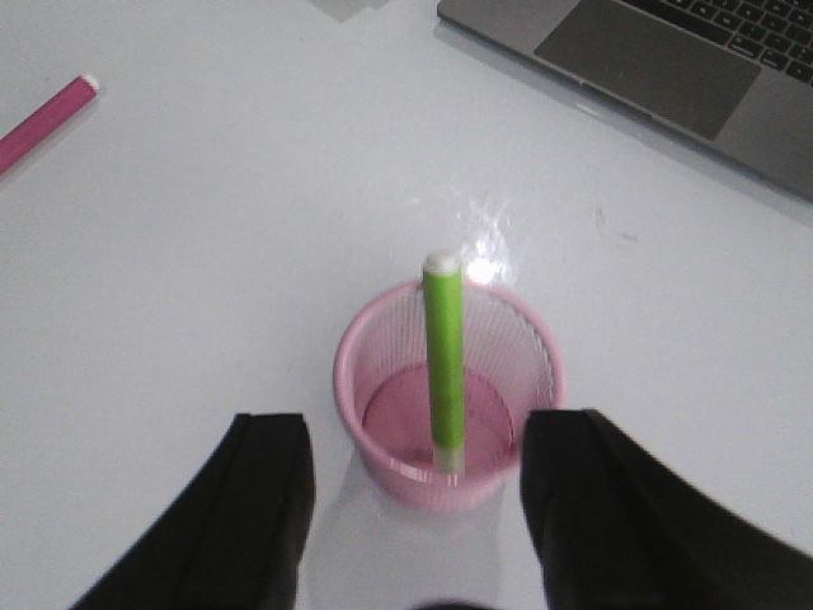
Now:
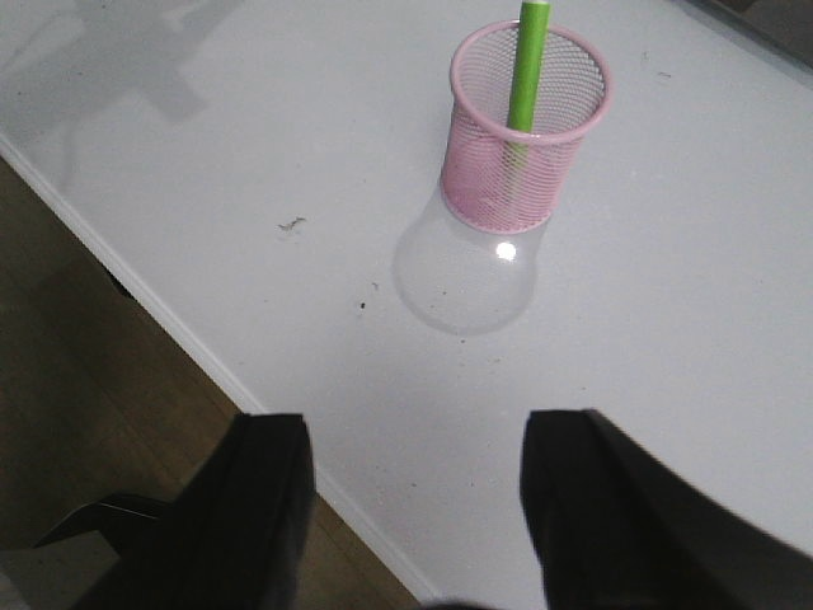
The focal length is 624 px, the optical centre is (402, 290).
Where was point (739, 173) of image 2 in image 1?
[739, 369]
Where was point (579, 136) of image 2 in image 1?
hidden
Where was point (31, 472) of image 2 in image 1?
out of view
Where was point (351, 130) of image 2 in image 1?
[240, 378]
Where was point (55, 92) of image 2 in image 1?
out of view
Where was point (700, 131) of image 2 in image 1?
[682, 313]
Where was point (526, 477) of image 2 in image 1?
on the gripper
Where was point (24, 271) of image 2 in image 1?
out of view
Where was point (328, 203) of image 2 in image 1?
hidden
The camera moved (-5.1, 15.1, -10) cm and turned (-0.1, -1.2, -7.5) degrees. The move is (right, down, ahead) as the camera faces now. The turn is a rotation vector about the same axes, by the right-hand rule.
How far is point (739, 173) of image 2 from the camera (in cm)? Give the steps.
Same point in image 1: (739, 369)
Lens distortion: small
Without the rotation = (739, 369) rotated by (0.1, 1.2, 7.5) degrees = (743, 413)
Shift in y = 413 - 173 = 240 px
Pixels from centre = 413 - 290 = 123 px
Depth = (focal length * move down - pixels from centre * move ahead) / shift = (624 * 15.1 - 123 * (-10)) / 240 = (9422.4 - (-1230)) / 240 = 10652.4 / 240 = 44.4 cm
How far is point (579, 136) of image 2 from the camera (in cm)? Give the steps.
Same point in image 1: hidden, so can't triangulate
Depth: about 33.0 cm
